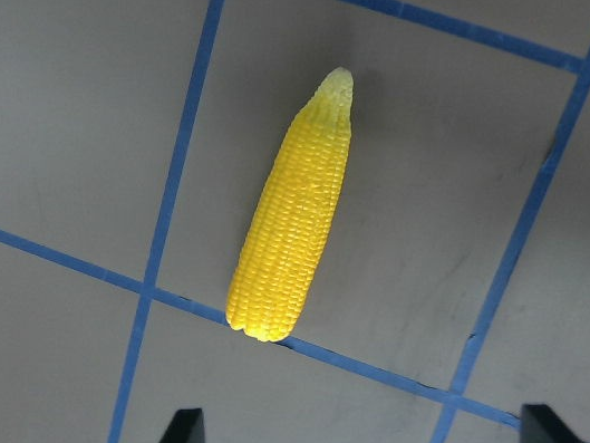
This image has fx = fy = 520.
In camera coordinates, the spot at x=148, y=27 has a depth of 14 in.
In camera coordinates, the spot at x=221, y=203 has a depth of 15 in.
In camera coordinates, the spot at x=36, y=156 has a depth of 15 in.
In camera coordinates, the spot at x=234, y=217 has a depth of 15 in.
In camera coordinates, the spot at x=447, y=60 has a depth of 13 in.
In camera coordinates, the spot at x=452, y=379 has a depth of 14 in.
